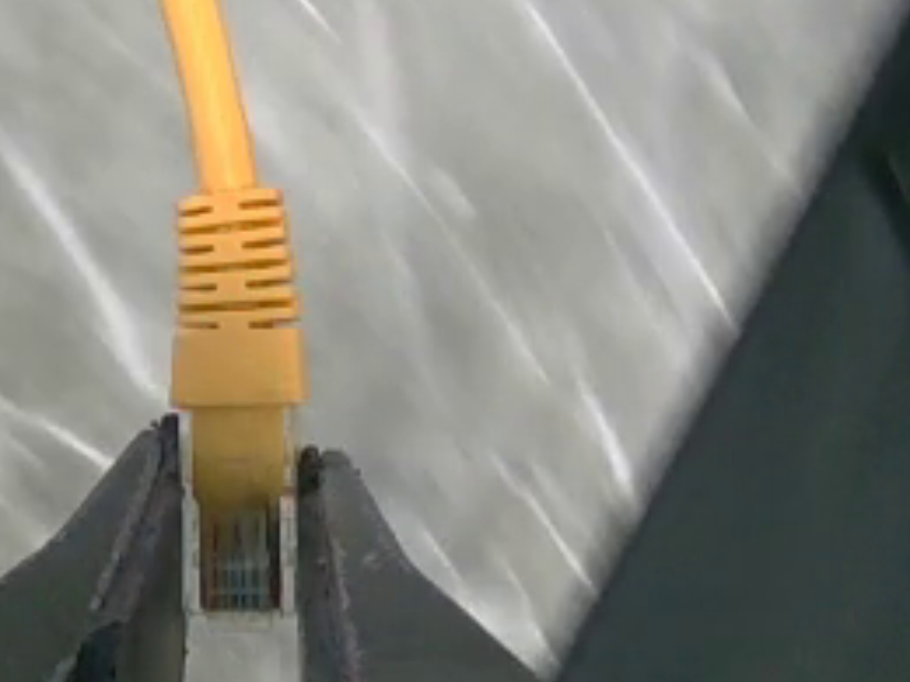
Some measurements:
How much does the yellow plug at (236, 351) measure along its longest side?
Answer:
4 cm.
If I'm looking through this camera, how far away is the yellow plug at (236, 351)?
Answer:
14 cm.
